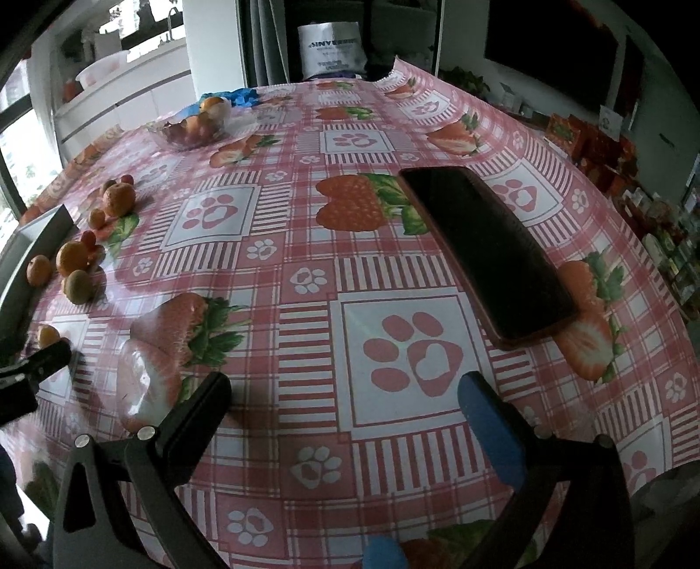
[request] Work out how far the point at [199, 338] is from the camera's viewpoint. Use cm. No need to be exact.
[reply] 13 cm
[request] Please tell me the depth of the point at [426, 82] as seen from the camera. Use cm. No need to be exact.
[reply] 33 cm
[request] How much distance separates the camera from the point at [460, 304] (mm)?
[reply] 138 mm
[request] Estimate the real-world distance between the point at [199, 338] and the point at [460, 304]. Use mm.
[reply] 140 mm
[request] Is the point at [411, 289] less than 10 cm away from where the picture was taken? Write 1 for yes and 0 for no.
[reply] 0
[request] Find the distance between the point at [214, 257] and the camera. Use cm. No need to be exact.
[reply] 16 cm
